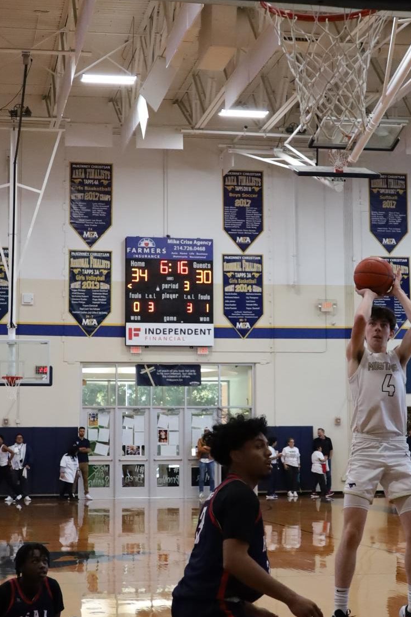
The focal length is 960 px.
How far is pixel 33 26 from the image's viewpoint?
17483mm

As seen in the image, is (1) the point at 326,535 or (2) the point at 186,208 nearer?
(1) the point at 326,535

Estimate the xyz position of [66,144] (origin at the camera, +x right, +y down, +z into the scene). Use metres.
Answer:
(-2.98, -3.51, 20.77)

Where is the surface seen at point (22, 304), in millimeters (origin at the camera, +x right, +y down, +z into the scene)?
(-4019, -96, 21301)

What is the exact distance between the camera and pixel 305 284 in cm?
2260

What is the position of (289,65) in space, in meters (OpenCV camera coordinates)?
(1.05, -3.03, 12.03)

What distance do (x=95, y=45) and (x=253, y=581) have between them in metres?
16.6

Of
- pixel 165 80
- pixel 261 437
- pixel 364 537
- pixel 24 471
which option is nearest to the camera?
pixel 261 437

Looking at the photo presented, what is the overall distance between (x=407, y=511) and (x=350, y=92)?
8.18 metres

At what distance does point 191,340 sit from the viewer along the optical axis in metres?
21.9

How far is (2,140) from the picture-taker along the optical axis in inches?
853

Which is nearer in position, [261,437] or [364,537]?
[261,437]

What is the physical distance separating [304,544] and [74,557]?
311cm

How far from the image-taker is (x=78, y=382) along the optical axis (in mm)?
21461

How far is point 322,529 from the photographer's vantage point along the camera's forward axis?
14.6 m

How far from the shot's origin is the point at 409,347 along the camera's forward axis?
5451 mm

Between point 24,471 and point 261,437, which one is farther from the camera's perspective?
point 24,471

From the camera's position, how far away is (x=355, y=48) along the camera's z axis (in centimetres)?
1118

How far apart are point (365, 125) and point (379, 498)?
34.3ft

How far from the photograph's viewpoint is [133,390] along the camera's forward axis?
21.8m

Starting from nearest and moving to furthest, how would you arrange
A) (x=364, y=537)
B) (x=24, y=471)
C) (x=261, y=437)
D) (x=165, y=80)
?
(x=261, y=437), (x=364, y=537), (x=165, y=80), (x=24, y=471)

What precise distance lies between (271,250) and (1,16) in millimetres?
8443

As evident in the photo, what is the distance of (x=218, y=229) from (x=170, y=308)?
221 cm
